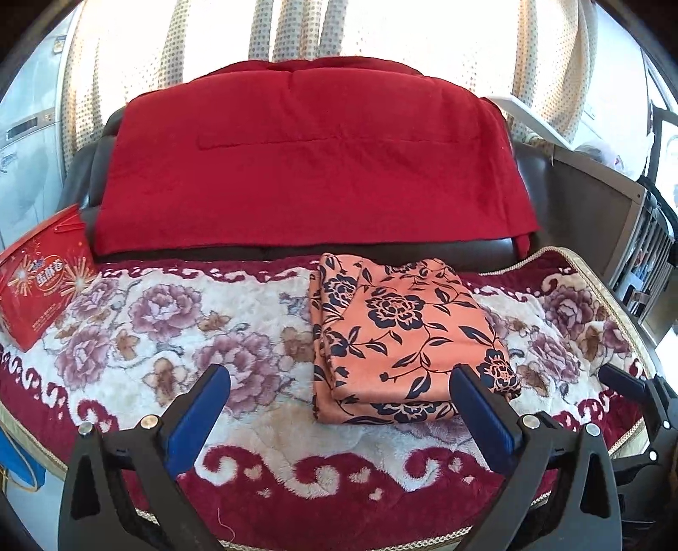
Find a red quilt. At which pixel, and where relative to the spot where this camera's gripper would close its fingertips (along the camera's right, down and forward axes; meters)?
(313, 165), offset (-0.052, -0.306, 0.388)

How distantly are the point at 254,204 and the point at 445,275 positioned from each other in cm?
40.4

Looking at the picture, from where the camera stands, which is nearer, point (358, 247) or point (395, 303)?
point (395, 303)

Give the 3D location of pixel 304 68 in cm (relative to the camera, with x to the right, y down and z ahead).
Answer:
(-9.0, -60.9, 51.8)

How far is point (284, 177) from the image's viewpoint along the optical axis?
20.37 inches

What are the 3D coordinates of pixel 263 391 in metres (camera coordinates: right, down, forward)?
(-0.084, 0.113, 0.272)

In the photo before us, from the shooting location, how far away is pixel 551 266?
1.564 feet

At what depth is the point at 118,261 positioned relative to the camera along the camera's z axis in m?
0.49

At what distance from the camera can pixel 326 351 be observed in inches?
9.51

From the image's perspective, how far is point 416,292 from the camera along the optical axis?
1.104 ft

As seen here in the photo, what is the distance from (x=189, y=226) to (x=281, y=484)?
0.53 m

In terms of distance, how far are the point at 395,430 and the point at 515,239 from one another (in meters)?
0.59

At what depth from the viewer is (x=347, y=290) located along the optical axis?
0.32m

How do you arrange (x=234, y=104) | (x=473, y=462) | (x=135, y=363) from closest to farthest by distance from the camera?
1. (x=473, y=462)
2. (x=135, y=363)
3. (x=234, y=104)

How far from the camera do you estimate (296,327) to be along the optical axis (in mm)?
350

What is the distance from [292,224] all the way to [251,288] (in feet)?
0.59

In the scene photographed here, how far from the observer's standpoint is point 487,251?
1.826 ft

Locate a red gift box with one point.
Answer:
(38,288)

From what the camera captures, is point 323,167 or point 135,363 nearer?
point 135,363

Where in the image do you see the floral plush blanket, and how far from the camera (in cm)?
[169,339], 31.9 cm
